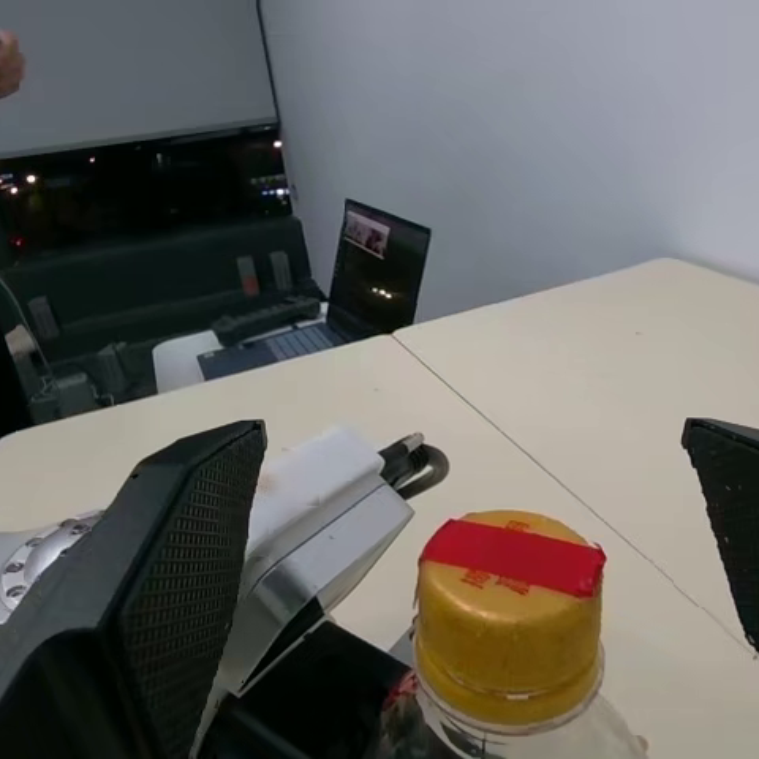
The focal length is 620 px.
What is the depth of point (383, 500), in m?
0.140
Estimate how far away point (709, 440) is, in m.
0.096
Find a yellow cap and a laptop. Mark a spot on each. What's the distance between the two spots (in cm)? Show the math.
Yellow cap: pixel (506, 649), depth: about 9.0 cm
Laptop: pixel (383, 249), depth: about 93.8 cm
Difference in the image plane: about 25.0 cm
Depth difference = 93.8 - 9.0 = 84.8 cm
Total distance = sqrt(difference in the image plane^2 + depth difference^2) = sqrt(25.0^2 + 84.8^2) = 88.4 cm
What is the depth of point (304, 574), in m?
0.120
